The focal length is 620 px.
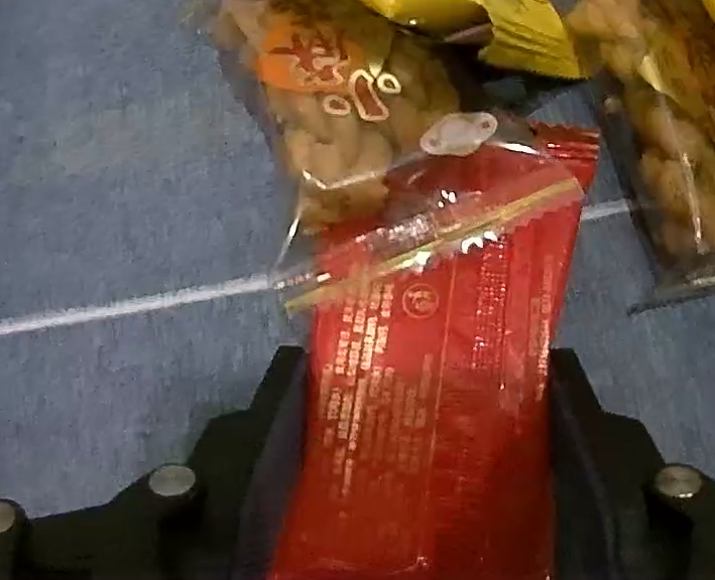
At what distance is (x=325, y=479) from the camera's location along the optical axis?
0.368 feet

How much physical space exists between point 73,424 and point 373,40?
0.11m

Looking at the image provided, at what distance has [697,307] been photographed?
127mm

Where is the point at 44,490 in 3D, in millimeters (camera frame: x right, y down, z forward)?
(-75, 50, 131)

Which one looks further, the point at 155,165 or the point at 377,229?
the point at 155,165

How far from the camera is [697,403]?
0.402ft

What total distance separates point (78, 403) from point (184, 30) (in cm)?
10.1

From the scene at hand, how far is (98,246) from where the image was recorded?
0.468 feet

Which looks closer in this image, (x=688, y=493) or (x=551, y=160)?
(x=688, y=493)

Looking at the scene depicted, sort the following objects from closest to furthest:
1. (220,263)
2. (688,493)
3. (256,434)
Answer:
(688,493) → (256,434) → (220,263)

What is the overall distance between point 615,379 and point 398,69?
0.08m

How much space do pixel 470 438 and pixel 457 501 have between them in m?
0.01

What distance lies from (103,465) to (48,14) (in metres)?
0.13

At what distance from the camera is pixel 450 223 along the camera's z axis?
116mm

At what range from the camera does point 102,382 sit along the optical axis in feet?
0.44

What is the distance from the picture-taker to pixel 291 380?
10.9 centimetres

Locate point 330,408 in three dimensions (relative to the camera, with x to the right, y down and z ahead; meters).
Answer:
(-0.005, 0.023, 0.116)

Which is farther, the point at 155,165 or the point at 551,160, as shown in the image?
the point at 155,165

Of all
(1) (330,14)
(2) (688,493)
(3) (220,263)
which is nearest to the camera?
(2) (688,493)

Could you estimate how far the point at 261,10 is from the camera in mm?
128

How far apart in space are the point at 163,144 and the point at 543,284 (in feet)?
0.32

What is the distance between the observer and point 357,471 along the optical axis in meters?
0.11

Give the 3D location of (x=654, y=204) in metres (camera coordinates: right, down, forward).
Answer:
(0.065, -0.017, 0.123)
